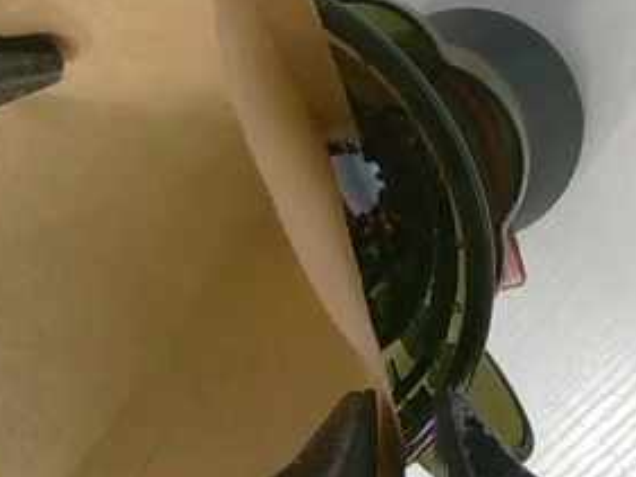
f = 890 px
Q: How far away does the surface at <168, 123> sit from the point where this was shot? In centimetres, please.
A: 18 cm
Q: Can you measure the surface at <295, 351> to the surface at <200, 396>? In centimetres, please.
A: 2 cm
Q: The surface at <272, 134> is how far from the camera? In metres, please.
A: 0.13 m
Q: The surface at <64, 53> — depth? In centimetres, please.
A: 16 cm
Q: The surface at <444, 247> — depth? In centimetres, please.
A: 17 cm
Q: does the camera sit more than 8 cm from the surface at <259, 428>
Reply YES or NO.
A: YES
